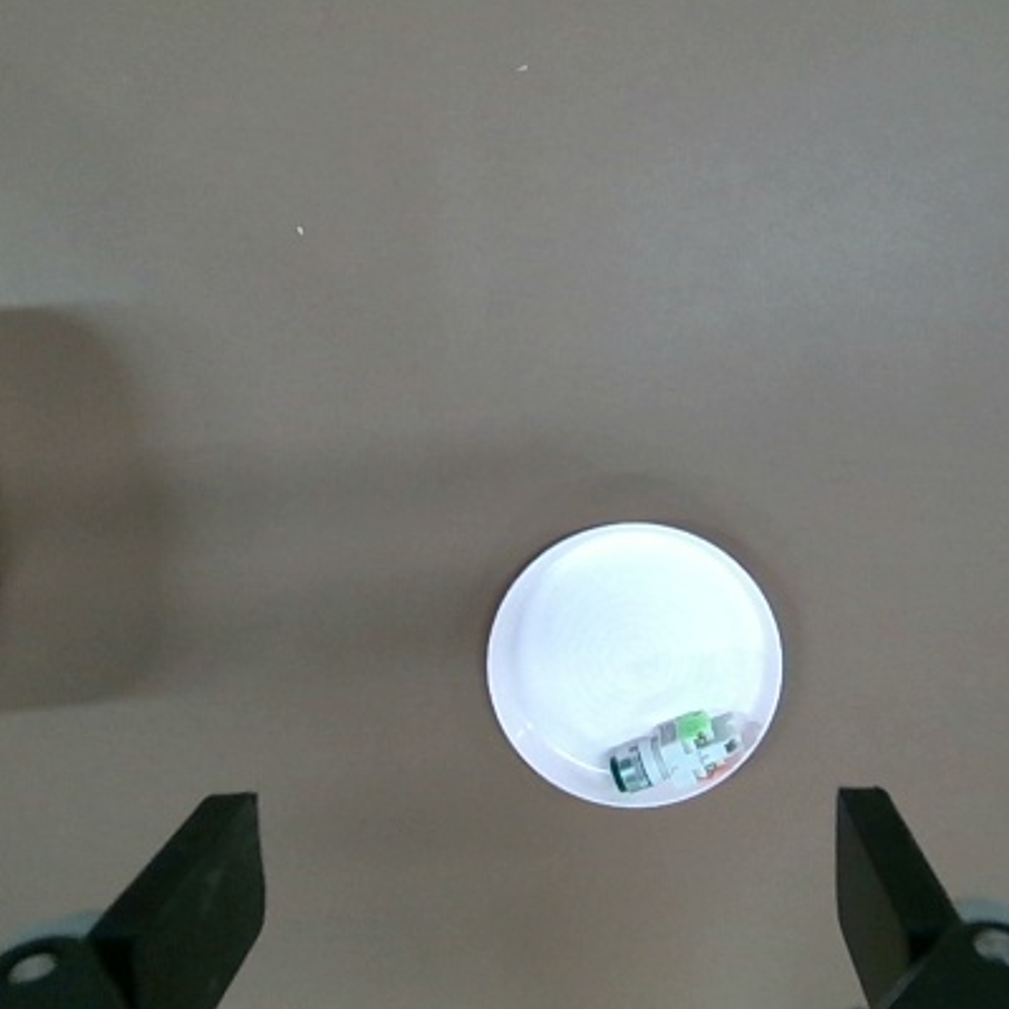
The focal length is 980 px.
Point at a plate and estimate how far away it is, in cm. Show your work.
Position in the image: (634, 626)
Edge pixels: (488, 667), (780, 667)
Apparent span = 780 - 488 = 292 px
Actual span ≈ 18.4 cm
Depth = focal length × actual span / apparent span = 980 × 18.4 / 292 = 61.8 cm
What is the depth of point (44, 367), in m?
0.608
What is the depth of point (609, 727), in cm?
62.6
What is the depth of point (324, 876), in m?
0.646
